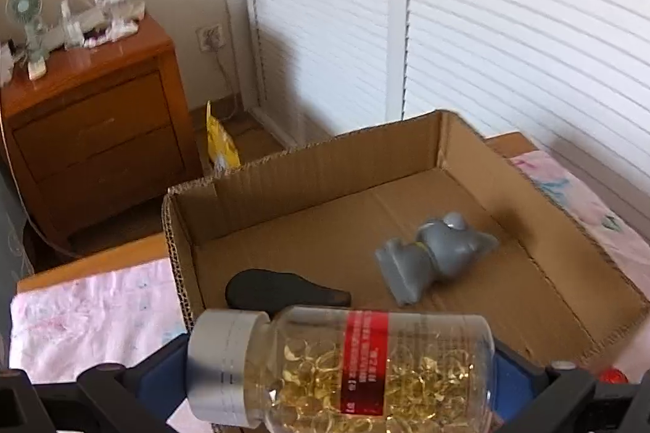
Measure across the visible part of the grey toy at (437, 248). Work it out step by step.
True size ~ 6.6 cm
Opposite edges: (386, 281), (470, 227)
Size in pixels = sqrt((470 - 386)**2 + (281 - 227)**2) = 100 px
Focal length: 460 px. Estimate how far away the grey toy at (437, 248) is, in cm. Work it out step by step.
Depth = focal length * true size / size in pixels = 460 * 6.6 / 100 = 30.4 cm
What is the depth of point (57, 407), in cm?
7.9
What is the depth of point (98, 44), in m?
0.94
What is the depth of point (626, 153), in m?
0.46
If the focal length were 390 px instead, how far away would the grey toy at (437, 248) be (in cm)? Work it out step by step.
Depth = focal length * true size / size in pixels = 390 * 6.6 / 100 = 25.7 cm
